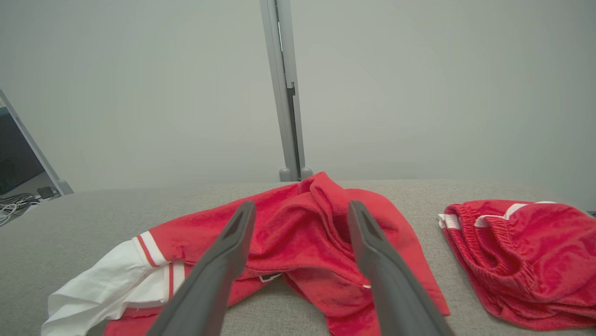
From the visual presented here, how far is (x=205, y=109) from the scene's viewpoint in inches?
28.11

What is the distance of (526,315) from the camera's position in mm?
176

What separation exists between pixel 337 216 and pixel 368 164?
1.961 ft

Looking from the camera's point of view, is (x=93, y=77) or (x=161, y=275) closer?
(x=161, y=275)

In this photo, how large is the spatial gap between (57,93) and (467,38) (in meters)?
1.235

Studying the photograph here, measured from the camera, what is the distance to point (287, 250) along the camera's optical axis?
203 millimetres

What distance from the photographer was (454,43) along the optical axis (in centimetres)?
53.0

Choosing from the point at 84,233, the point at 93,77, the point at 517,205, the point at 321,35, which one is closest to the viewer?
the point at 517,205

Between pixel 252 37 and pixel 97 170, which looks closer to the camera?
pixel 252 37

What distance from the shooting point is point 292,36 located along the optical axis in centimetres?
57.7

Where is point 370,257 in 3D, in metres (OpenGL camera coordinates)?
(0.025, -0.024, -0.077)

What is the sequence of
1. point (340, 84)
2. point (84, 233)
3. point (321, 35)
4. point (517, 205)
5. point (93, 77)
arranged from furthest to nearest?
point (93, 77) → point (340, 84) → point (321, 35) → point (84, 233) → point (517, 205)

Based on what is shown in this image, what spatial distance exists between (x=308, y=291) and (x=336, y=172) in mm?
604

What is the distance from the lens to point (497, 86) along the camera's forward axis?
56.1cm

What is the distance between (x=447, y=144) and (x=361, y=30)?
1.312 feet

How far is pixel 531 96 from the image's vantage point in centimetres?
55.9

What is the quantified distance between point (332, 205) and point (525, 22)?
70.2 centimetres

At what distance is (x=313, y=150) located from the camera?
739mm

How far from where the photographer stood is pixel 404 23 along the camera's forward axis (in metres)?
0.527

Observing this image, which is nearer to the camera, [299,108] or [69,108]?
[299,108]

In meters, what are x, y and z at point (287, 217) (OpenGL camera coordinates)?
(-0.009, -0.026, -0.203)

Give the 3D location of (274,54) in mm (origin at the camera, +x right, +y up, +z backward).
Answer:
(-60, 355, -609)

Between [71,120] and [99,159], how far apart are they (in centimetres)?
16.0
